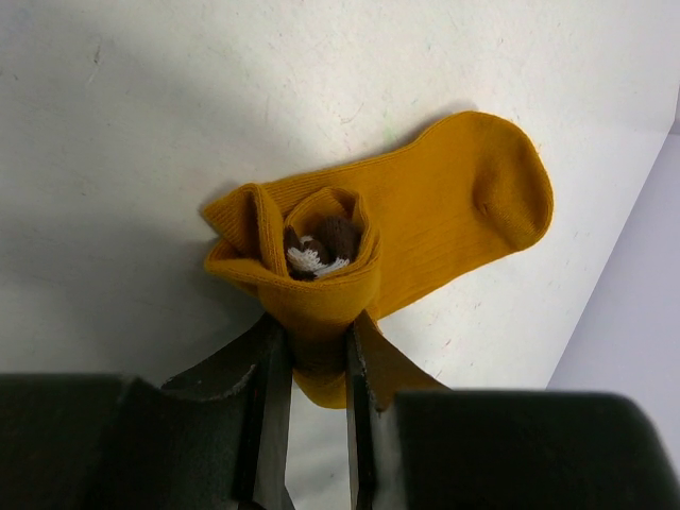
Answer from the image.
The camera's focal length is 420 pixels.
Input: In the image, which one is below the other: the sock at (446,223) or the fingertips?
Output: The fingertips.
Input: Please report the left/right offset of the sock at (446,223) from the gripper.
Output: 2.2 in right.
